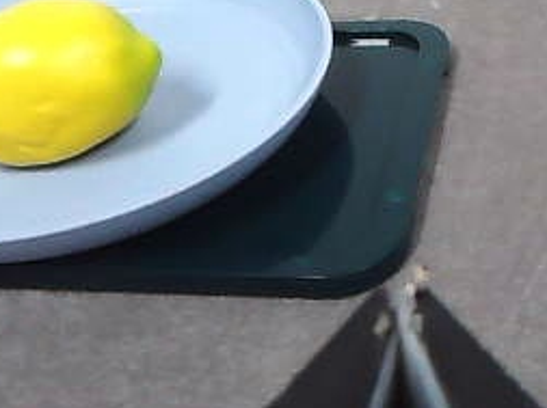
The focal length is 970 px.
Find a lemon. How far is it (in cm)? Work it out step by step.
Pixel: (44, 78)
Edge pixels: (9, 7), (82, 152)
Apparent size = sqrt((82 - 9)^2 + (152 - 7)^2) = 162 px
Physical size: about 5.8 cm
Depth = focal length * physical size / apparent size = 970 * 5.8 / 162 = 34.7 cm
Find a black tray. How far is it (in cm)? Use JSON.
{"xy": [318, 223], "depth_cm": 32.1}
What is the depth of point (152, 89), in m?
0.35
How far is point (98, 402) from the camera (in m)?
0.27
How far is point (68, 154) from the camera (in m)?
0.34
